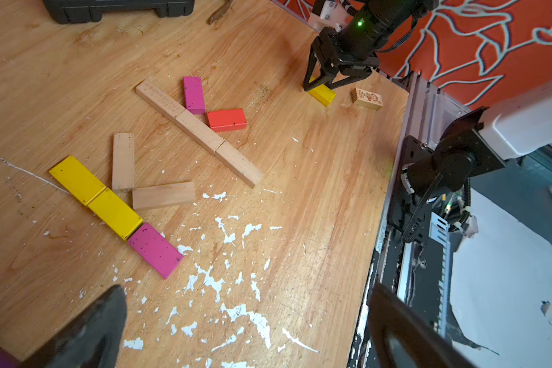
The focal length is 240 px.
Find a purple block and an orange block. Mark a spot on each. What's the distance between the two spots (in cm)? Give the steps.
Purple block: at (150, 244), depth: about 28.0 cm
Orange block: at (225, 119), depth: about 38.3 cm
Gap in the image plane: about 16.9 cm
Depth gap = 38.3 - 28.0 = 10.3 cm
Total distance = sqrt(gap in the image plane^2 + depth gap^2) = sqrt(16.9^2 + 10.3^2) = 19.8 cm
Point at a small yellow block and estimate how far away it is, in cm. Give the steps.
Location: (109, 207)
Edge pixels: (97, 196), (134, 231)
Span in pixels = sqrt((134 - 97)^2 + (231 - 196)^2) = 51 px
Physical span: about 5.9 cm
Distance = focal length * physical span / span in pixels = 240 * 5.9 / 51 = 27.8 cm
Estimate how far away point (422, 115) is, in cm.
55.6
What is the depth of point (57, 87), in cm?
34.6
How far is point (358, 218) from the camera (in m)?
0.389
